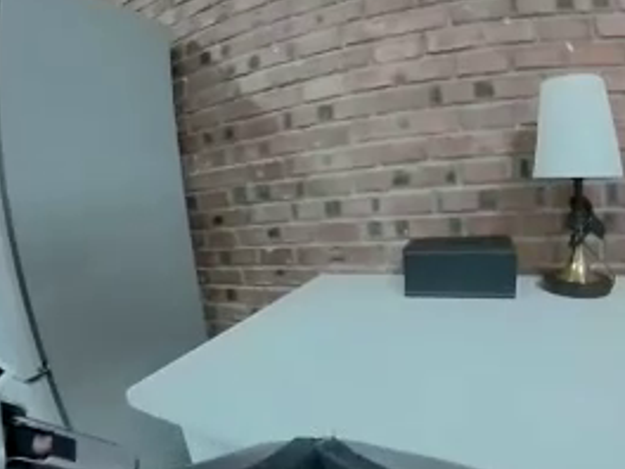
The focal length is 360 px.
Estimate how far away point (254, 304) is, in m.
1.027
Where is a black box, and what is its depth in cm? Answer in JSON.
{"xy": [465, 268], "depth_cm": 59.1}
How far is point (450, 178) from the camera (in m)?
0.728
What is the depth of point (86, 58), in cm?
64.5
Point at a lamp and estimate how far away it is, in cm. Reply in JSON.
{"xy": [576, 124], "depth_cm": 47.4}
